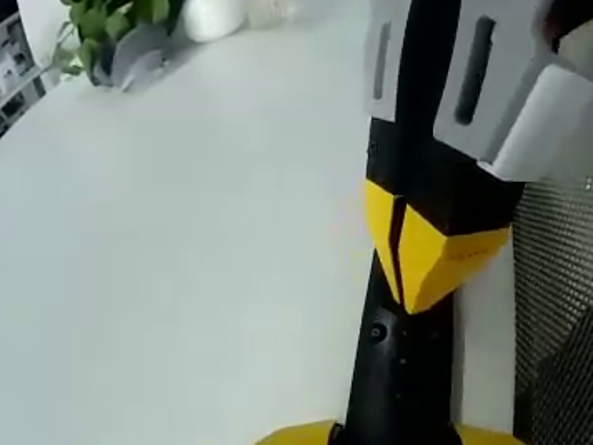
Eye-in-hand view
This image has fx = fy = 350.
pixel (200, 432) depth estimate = 136 mm.
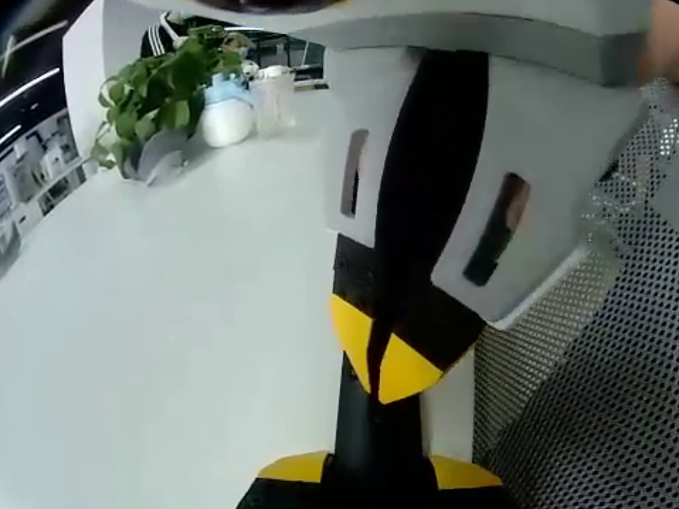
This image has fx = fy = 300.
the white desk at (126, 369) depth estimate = 168 mm.
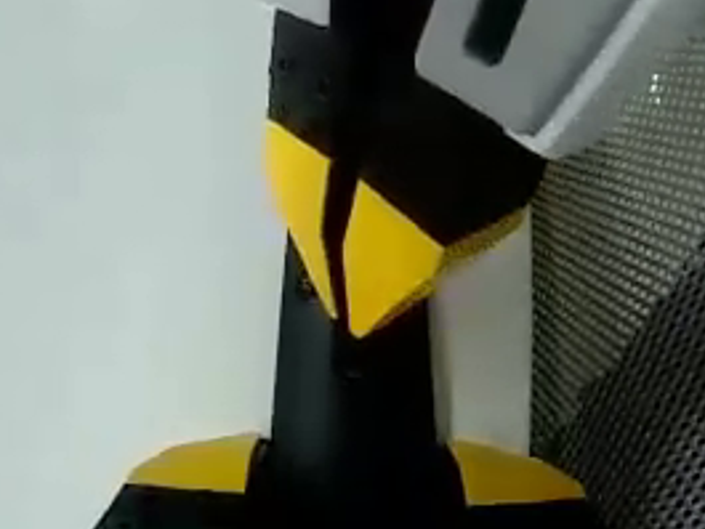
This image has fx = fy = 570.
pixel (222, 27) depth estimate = 231 mm.
